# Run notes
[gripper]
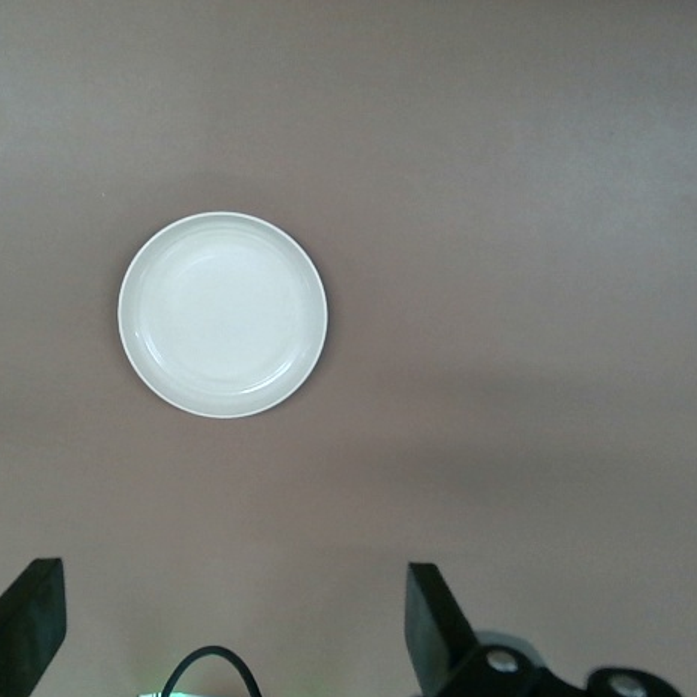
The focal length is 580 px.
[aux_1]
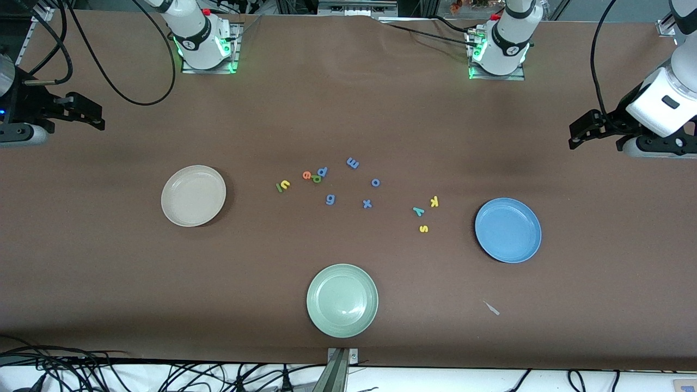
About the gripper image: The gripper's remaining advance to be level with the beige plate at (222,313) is 0.419 meters.
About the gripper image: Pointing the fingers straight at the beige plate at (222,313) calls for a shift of 0.041 meters to the left and 0.061 meters up.
